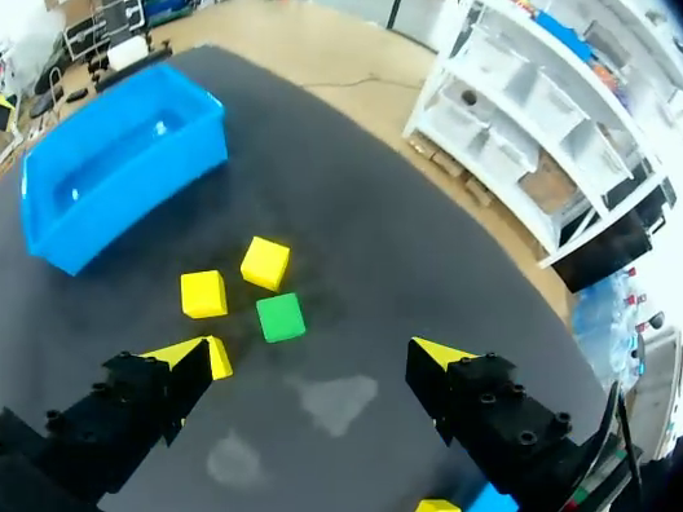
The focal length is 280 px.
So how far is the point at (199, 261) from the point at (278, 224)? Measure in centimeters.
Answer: It's about 8.0 centimeters.
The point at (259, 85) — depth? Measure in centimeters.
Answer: Approximately 32.9 centimeters.
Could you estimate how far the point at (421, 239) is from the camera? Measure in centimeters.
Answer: Approximately 26.9 centimeters.
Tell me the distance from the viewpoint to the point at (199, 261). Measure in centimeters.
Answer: About 21.6 centimeters.
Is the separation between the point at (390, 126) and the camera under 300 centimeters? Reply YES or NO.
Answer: YES
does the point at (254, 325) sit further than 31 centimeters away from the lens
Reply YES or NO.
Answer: NO
